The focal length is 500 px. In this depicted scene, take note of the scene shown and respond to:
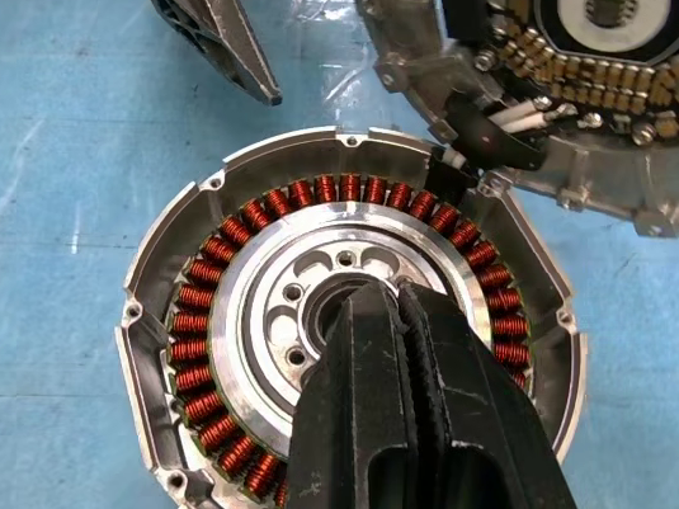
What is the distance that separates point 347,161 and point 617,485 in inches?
4.06

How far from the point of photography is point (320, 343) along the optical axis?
10.8cm

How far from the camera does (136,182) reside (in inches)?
5.91

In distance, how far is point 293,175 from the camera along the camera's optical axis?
0.133 m

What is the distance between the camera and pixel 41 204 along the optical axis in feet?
0.477

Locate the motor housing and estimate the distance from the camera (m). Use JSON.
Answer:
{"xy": [268, 377], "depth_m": 0.106}

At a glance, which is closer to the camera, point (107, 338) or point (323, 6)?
point (107, 338)

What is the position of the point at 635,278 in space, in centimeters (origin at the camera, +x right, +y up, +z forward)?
(8.4, -0.7, 14.2)

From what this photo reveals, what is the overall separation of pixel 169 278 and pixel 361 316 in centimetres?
6.3

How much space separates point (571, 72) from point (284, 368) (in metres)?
0.080

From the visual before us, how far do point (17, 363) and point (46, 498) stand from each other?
34mm

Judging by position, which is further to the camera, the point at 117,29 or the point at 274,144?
the point at 117,29

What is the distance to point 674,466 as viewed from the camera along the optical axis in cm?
12.1

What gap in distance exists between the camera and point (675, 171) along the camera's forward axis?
0.087 m

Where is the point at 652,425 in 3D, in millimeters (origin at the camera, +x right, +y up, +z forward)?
(79, -43, 125)

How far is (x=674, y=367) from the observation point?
13.1 cm

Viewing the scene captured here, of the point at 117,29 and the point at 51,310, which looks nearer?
the point at 51,310

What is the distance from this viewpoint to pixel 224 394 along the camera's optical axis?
10.5 cm
